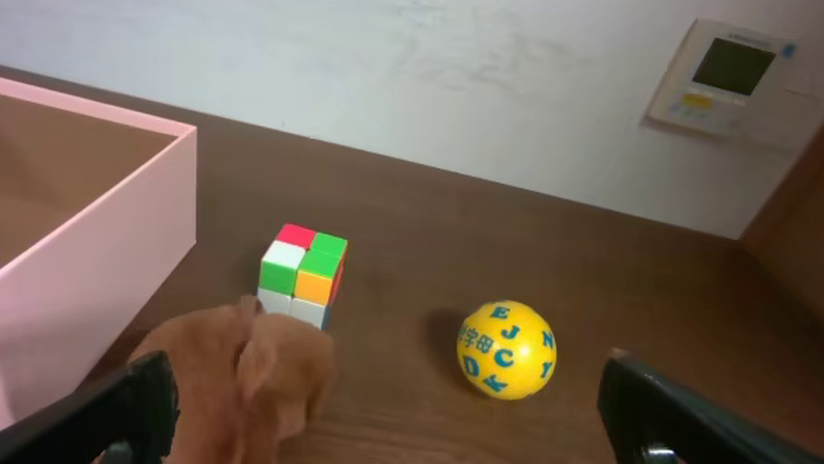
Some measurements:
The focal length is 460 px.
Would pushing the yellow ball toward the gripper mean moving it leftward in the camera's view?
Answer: yes
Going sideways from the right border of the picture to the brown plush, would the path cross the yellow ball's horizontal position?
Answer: yes
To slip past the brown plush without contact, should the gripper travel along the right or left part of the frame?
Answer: right
